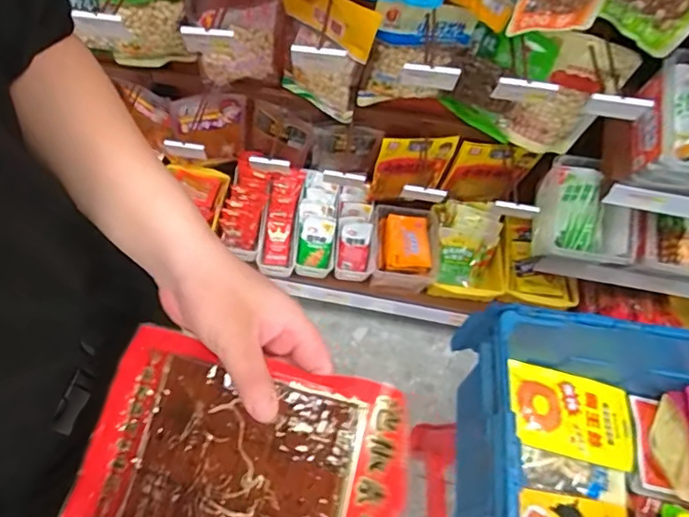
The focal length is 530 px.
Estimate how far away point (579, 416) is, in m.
0.810
